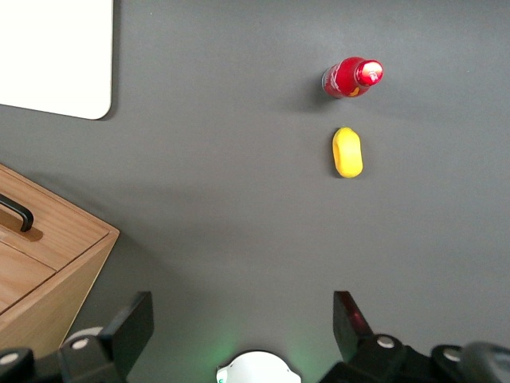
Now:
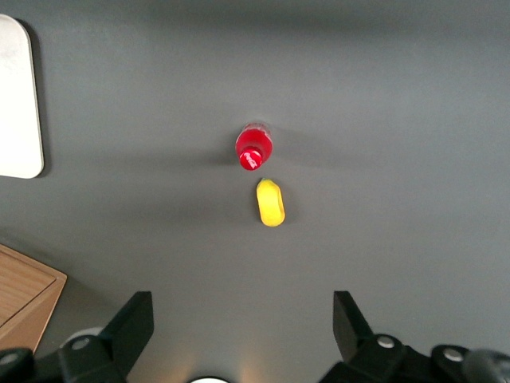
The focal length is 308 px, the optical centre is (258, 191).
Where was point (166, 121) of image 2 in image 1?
[246, 62]
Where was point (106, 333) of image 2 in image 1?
on the gripper
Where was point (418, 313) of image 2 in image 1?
[487, 284]
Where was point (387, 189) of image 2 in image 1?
[466, 144]
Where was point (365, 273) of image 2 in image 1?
[435, 236]
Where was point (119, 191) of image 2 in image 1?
[187, 137]
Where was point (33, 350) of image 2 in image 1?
[75, 313]
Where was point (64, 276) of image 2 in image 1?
[117, 231]
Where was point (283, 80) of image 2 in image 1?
[370, 22]
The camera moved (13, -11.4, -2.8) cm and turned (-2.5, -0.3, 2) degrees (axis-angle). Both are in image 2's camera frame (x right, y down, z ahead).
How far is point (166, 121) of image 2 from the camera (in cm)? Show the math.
In image 1: (246, 62)
Lens distortion: small
Corrected for the turn = (246, 62) rotated by (2.5, 0.3, -2) degrees = (243, 46)
Parallax in x = 243 - 166 = 77 px
Pixels from centre = 243 - 258 = -15 px
Depth = (focal length * move right - pixels from centre * move ahead) / parallax = (308 * 13 - (-15) * (-2.8)) / 77 = (4004 - 42) / 77 = 3962 / 77 = 51.5 cm
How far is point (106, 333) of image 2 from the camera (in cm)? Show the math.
In image 1: it moves with the camera, so can't triangulate
Depth by eye: about 10.8 cm
